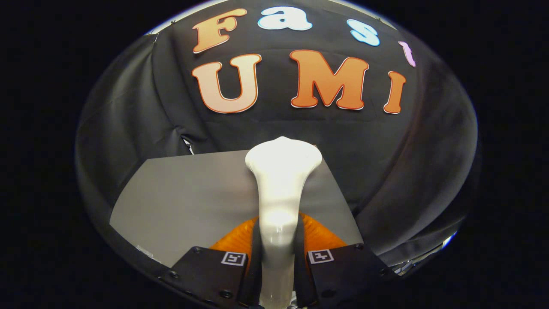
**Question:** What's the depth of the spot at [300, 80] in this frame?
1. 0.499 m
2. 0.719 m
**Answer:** 1

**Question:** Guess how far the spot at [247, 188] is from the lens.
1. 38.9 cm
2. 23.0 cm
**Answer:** 2

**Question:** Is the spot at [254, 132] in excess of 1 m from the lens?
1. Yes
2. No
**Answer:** 2

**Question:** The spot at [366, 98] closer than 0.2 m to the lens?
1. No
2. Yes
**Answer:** 1

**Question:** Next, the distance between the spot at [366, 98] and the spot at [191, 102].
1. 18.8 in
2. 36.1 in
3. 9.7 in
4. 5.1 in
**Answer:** 2

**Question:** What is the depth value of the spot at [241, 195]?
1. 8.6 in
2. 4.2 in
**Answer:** 1

